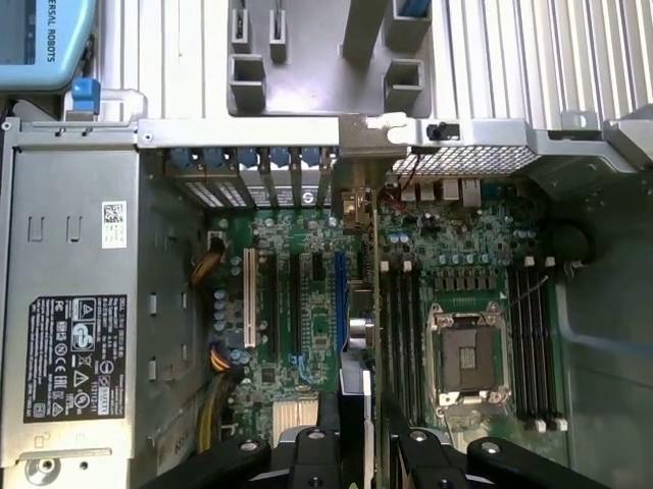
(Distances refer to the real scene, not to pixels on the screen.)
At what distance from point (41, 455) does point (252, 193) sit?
8.17 inches

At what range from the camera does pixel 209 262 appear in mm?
298

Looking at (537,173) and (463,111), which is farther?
(463,111)

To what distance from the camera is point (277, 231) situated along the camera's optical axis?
37.2 centimetres

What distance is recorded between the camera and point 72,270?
0.212m

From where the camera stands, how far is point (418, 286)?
0.370 metres

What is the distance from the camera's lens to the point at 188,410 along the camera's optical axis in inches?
11.84

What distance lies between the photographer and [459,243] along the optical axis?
1.249 feet

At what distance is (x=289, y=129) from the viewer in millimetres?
225

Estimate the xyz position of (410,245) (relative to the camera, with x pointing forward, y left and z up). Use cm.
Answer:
(37.7, -8.0, 0.4)

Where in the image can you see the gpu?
(360,336)

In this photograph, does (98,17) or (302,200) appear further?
(98,17)

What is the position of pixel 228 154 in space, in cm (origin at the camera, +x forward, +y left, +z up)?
(26.1, 6.4, 6.2)

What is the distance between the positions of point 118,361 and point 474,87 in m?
0.418

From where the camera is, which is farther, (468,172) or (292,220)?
(292,220)

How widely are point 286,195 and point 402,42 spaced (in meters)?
0.219

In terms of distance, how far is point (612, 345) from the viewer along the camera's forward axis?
315 mm

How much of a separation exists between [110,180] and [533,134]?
249 millimetres
